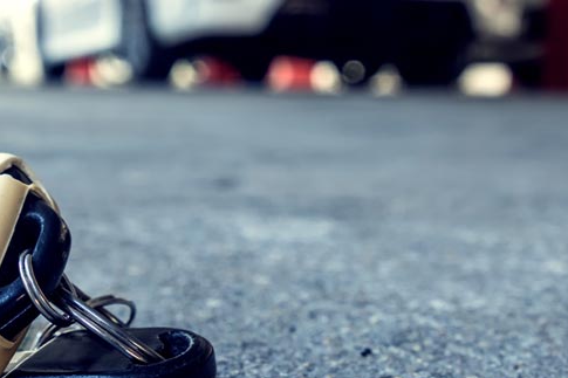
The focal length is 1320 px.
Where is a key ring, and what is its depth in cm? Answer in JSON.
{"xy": [86, 314], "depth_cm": 26.5}
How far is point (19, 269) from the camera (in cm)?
26.1
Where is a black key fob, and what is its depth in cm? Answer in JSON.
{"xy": [107, 377], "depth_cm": 26.5}
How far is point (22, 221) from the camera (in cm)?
26.9
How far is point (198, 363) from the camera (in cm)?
26.8
